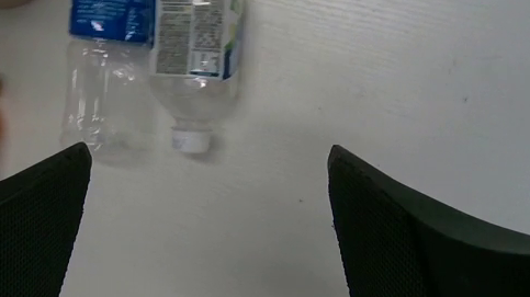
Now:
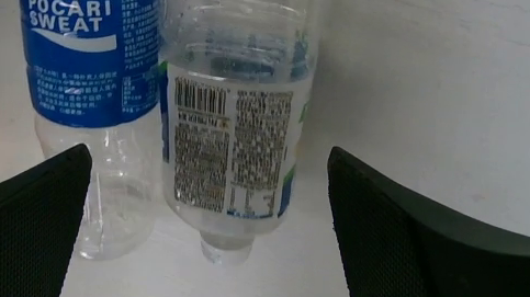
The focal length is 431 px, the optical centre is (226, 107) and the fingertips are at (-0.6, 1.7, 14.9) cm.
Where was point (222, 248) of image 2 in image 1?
[187, 130]
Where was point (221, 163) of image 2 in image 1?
[186, 36]
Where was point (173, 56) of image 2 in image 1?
out of view
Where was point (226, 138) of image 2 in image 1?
[189, 18]
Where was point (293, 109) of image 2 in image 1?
out of view
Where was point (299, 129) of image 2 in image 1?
[231, 15]
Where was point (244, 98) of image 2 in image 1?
out of view
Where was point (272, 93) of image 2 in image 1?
out of view
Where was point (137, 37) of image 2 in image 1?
out of view
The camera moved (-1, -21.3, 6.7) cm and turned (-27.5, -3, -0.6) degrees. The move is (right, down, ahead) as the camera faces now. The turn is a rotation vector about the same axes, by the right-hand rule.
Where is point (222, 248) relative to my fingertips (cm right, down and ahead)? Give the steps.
Match in image 1: (187, 130)
Lens distortion: small
Without the rotation = (187, 130) rotated by (27.5, 3, 0.6) degrees = (208, -89)
Shift in y = -89 - 248 = -337 px
Pixels from centre = -89 - 107 = -196 px
Depth = (focal length * move down - pixels from centre * move ahead) / shift = (431 * (-21.3) - (-196) * 6.7) / (-337) = (-9180.3 - (-1313.2)) / (-337) = -7867.1 / (-337) = 23.3 cm
Right of the camera = (x - centre x) * depth / focal length = (222 - 226) * 23.3 / 431 = -0.2 cm
Down from the camera = (y - centre y) * depth / focal length = (248 - 107) * 23.3 / 431 = 7.6 cm
Offset = (right, down, depth) - fingertips = (-0.2, 7.6, 23.3) - (-0.6, 1.7, 14.9) = (0.4, 5.9, 8.4) cm
Is that point where the fingertips would close? no
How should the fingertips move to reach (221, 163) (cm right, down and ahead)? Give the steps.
Match in image 1: (186, 36)
Lens distortion: small
Without the rotation = (186, 36) rotated by (27.5, 3, 0.6) degrees = (205, -216)
Shift in y = -216 - 163 = -379 px
Pixels from centre = -216 - 107 = -323 px
Depth = (focal length * move down - pixels from centre * move ahead) / shift = (431 * (-21.3) - (-323) * 6.7) / (-379) = (-9180.3 - (-2164.1)) / (-379) = -7016.2 / (-379) = 18.5 cm
Right of the camera = (x - centre x) * depth / focal length = (221 - 226) * 18.5 / 431 = -0.2 cm
Down from the camera = (y - centre y) * depth / focal length = (163 - 107) * 18.5 / 431 = 2.4 cm
Offset = (right, down, depth) - fingertips = (-0.2, 2.4, 18.5) - (-0.6, 1.7, 14.9) = (0.4, 0.7, 3.6) cm
Is that point where the fingertips would close? no
